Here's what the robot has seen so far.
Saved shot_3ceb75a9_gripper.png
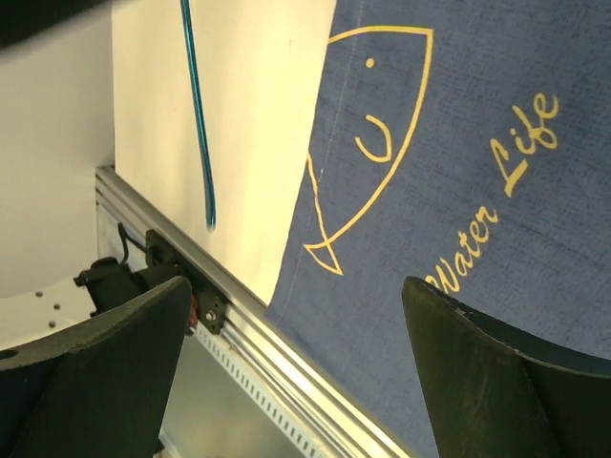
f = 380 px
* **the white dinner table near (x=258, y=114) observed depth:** 14.6 inches
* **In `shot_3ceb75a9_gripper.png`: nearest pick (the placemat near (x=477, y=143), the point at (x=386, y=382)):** The placemat near (x=477, y=143)
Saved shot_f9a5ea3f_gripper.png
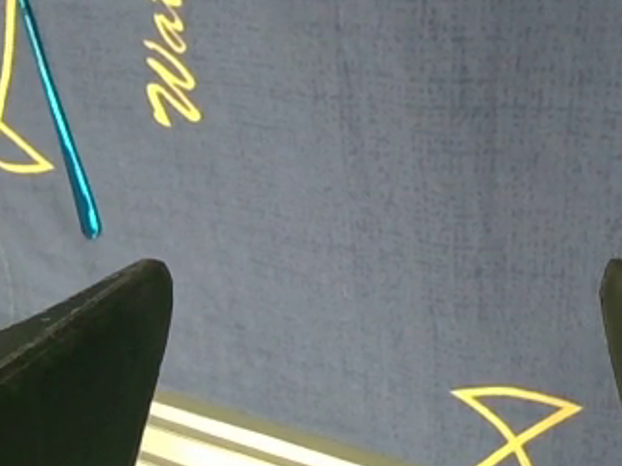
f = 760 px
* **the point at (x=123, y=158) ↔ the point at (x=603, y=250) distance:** 8.1 inches
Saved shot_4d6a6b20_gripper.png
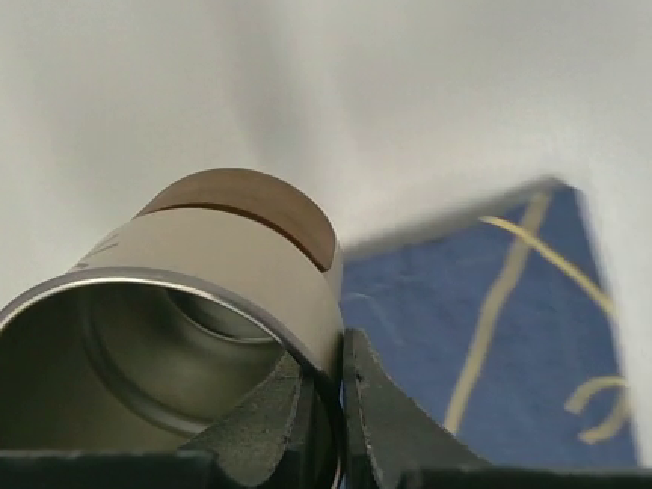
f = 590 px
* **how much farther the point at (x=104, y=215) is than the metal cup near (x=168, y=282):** 7.5 inches
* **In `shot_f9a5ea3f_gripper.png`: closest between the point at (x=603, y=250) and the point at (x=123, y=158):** The point at (x=603, y=250)
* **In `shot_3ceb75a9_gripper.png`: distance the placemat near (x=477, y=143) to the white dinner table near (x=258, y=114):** 8.4 inches
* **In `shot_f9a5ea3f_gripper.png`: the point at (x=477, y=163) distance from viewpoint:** 9.8 inches
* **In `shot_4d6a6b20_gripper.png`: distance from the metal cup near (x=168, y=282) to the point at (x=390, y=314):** 7.5 inches
